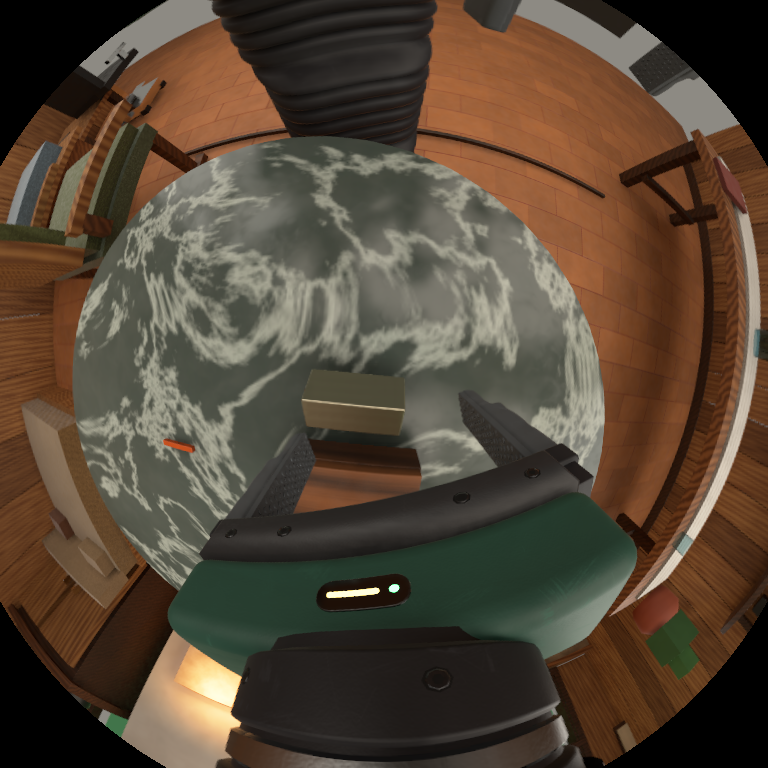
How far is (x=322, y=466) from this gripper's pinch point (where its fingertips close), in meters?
0.121

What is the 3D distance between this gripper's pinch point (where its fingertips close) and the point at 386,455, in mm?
137

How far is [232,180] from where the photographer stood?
0.255 m

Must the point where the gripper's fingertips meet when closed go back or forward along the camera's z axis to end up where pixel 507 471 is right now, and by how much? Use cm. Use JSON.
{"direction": "back", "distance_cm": 11.7}

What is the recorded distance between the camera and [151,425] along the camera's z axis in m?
0.335

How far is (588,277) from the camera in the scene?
105.0cm

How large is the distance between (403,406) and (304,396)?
0.312 ft

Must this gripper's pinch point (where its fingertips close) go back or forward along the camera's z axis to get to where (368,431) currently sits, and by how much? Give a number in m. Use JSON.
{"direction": "forward", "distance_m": 0.088}

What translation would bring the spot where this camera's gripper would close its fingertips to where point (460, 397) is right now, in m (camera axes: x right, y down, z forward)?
(0.050, -0.022, -0.012)

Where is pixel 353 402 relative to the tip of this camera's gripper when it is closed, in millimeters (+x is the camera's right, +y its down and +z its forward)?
(-29, -14, 64)

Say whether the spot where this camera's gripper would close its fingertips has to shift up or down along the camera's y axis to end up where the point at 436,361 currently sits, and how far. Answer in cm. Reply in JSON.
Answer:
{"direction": "up", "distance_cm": 5.9}

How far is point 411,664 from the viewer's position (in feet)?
0.067

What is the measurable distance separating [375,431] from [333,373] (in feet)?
0.244

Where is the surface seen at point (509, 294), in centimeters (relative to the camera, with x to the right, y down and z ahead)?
(16.0, -11.4, 30.0)

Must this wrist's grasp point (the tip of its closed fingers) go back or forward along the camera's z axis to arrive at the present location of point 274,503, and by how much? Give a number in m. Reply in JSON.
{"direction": "back", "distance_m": 0.070}

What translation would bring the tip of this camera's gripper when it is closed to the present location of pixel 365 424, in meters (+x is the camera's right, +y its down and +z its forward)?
(-0.019, 0.009, 0.080)

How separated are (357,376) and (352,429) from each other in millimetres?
55

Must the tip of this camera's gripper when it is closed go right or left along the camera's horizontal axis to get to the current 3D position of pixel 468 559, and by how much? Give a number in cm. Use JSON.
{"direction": "right", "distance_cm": 1.6}

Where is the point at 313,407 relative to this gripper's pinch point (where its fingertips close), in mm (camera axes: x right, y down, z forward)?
(-68, -9, 67)

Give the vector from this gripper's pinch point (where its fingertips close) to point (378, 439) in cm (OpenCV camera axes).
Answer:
(-0.7, 4.1, 15.7)
